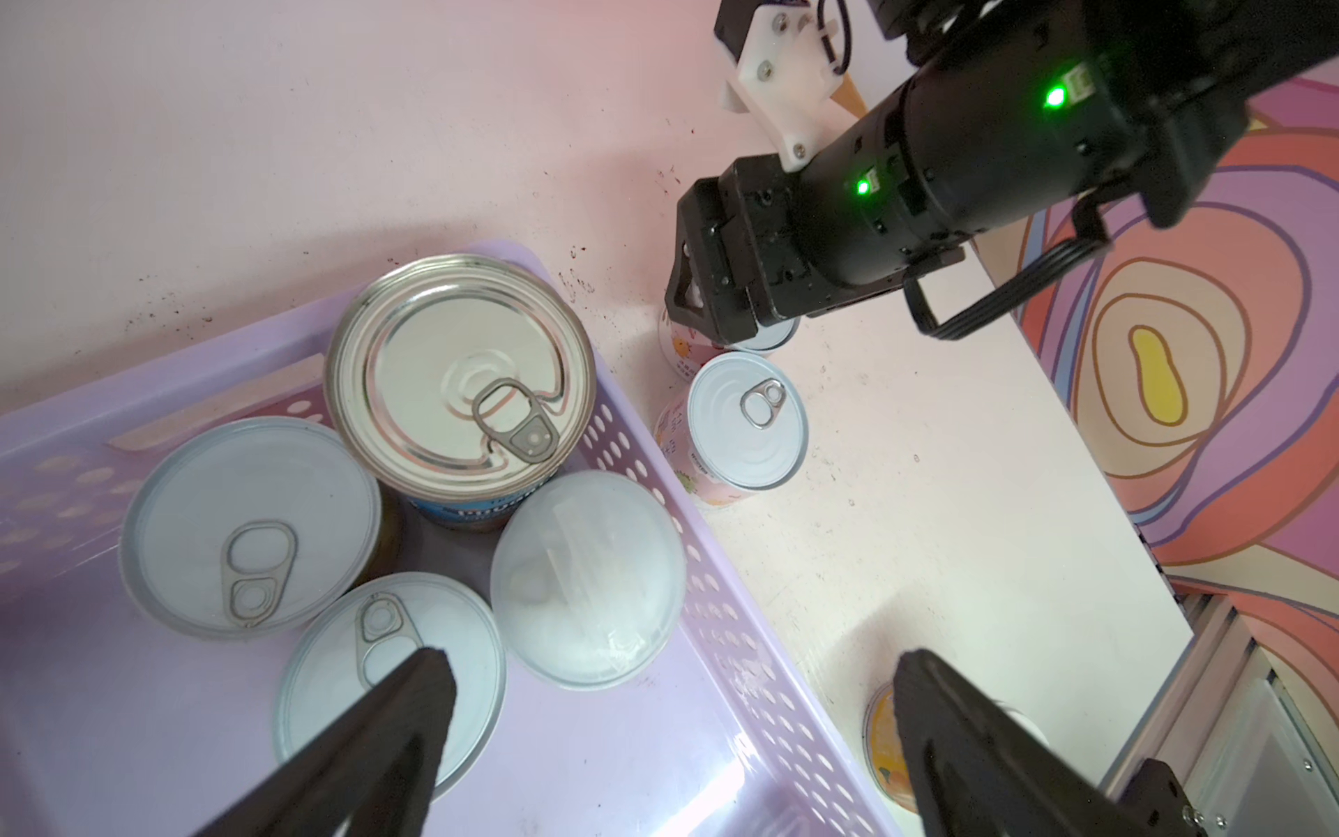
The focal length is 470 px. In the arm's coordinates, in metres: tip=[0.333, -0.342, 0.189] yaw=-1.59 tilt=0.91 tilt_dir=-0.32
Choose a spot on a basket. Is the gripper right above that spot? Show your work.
Basket: pixel (137, 710)
Spot straight below the gripper: (588, 647)
Gap right in the image: about -0.163 m
Gap up in the image: about -0.022 m
Image right, in the arm's axes = (cos(yaw), sin(yaw)) = (cos(-1.59), sin(-1.59)) = (-0.019, -1.000)
Image up, in the arm's axes = (-sin(yaw), cos(yaw)) = (1.000, -0.019)
Move = gap right * image right + gap up * image up = -0.163 * (-0.019, -1.000) + (-0.022) * (1.000, -0.019) = (-0.019, 0.163) m
Target = tip + move = (0.333, -0.342) + (-0.019, 0.163) = (0.314, -0.179) m
Distance to move = sqrt((-0.019)^2 + 0.163^2) = 0.164 m
Lined up (within 0.02 m)? 0.164 >= 0.02, so no
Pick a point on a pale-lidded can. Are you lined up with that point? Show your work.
Pale-lidded can: pixel (462, 358)
Spot straight below the gripper: (588, 647)
Gap right in the image: about -0.055 m
Gap up in the image: about 0.089 m
Image right, in the arm's axes = (cos(yaw), sin(yaw)) = (cos(-1.59), sin(-1.59)) = (-0.019, -1.000)
Image up, in the arm's axes = (-sin(yaw), cos(yaw)) = (1.000, -0.019)
Move = gap right * image right + gap up * image up = -0.055 * (-0.019, -1.000) + 0.089 * (1.000, -0.019) = (0.090, 0.053) m
Target = tip + move = (0.333, -0.342) + (0.090, 0.053) = (0.423, -0.289) m
Distance to move = sqrt(0.090^2 + 0.053^2) = 0.104 m
Lined up (within 0.02 m)? 0.104 >= 0.02, so no
